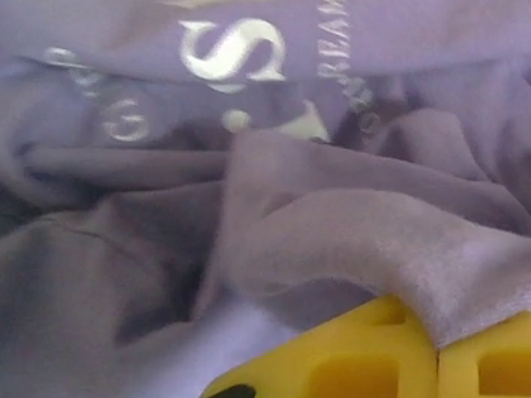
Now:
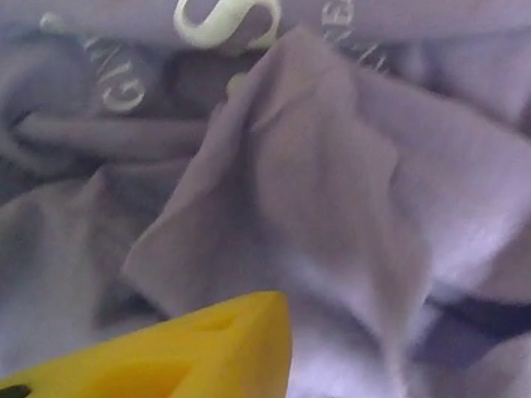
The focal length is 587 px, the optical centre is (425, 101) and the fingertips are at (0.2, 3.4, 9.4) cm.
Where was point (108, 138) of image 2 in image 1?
[117, 167]
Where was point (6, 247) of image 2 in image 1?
[13, 276]
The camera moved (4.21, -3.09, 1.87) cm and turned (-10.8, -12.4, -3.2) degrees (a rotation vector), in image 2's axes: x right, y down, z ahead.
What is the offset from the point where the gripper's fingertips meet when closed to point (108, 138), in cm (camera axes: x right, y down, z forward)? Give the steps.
Match in image 1: (117, 167)
Lens distortion: small
With the camera's turn undone = (117, 167) rotated by (10.8, 12.4, 3.2) degrees = (265, 42)
Parallax in x = 265 - 108 = 157 px
Pixels from centre = 265 - 425 = -160 px
Depth = (focal length * move right - pixels from centre * move ahead) / parallax = (587 * 4.21 - (-160) * 1.87) / 157 = (2471.27 - (-299.2)) / 157 = 2770.47 / 157 = 17.6 cm
Right of the camera = (x - centre x) * depth / focal length = (108 - 425) * 17.6 / 587 = -9.5 cm
Down from the camera = (y - centre y) * depth / focal length = (138 - 101) * 17.6 / 587 = 1.1 cm
Offset = (right, down, depth) - fingertips = (-9.5, 1.1, 17.6) - (0.2, 3.4, 9.4) = (-9.7, -2.3, 8.2) cm
Between the fingers? no
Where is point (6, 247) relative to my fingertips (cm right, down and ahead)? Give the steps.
Match in image 1: (13, 276)
Lens distortion: small
With the camera's turn undone = (13, 276) rotated by (10.8, 12.4, 3.2) degrees = (184, 131)
Parallax in x = 184 - 6 = 178 px
Pixels from centre = 184 - 425 = -241 px
Depth = (focal length * move right - pixels from centre * move ahead) / parallax = (587 * 4.21 - (-241) * 1.87) / 178 = (2471.27 - (-450.67)) / 178 = 2921.94 / 178 = 16.4 cm
Right of the camera ~ -11.9 cm
Down from the camera ~ 4.1 cm
Offset = (right, down, depth) - fingertips = (-11.9, 4.1, 16.4) - (0.2, 3.4, 9.4) = (-12.1, 0.7, 7.0) cm
Between the fingers? no
